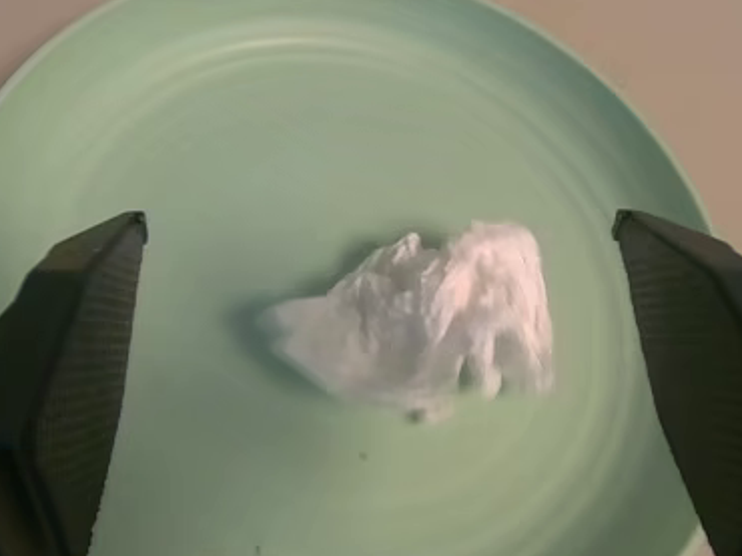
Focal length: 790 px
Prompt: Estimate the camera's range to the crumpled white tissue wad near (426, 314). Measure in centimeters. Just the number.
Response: 19.2

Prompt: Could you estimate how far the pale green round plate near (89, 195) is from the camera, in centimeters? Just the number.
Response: 20.4

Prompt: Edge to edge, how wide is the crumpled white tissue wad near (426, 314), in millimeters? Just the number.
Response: 46

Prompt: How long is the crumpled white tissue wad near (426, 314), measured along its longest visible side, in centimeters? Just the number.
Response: 7.1

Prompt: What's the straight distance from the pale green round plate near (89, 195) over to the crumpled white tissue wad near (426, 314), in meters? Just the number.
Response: 0.091

